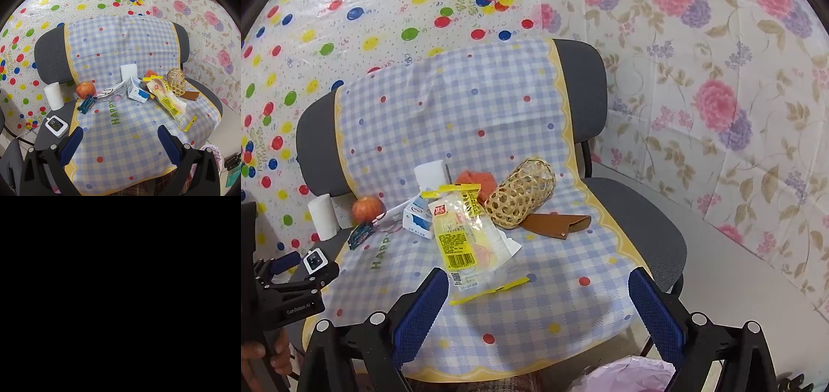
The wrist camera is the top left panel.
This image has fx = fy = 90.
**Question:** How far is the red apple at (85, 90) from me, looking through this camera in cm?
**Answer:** 34.7 centimeters

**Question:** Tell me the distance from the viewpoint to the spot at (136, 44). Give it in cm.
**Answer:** 35.1 centimeters

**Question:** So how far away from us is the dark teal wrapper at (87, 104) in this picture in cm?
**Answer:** 31.4 centimeters

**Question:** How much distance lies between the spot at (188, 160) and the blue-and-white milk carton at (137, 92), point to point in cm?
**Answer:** 25.2 centimeters

